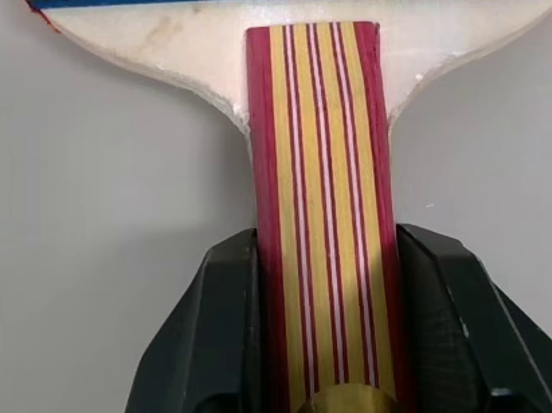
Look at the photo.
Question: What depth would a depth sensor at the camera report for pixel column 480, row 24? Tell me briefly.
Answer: Measured from the camera, pixel column 480, row 24 is 4.2 inches away.

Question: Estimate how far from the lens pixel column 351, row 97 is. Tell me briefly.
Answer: Seen from the camera, pixel column 351, row 97 lies at a depth of 3.6 inches.

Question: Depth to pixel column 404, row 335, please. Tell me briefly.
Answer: Looking through the camera, pixel column 404, row 335 is about 3.3 inches away.

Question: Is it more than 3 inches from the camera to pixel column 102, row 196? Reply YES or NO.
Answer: YES

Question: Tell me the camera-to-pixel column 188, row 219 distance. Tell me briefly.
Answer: From the viewpoint of this photo, pixel column 188, row 219 is 4.3 inches away.

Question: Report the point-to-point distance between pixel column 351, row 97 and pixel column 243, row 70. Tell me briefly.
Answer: Going straight from pixel column 351, row 97 to pixel column 243, row 70 covers 0.9 inches.

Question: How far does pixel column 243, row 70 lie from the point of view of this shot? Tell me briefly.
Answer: In this image, the depth of pixel column 243, row 70 is roughly 3.9 inches.

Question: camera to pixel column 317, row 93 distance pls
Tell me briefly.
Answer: Pixel column 317, row 93 is at a depth of 3.6 inches.

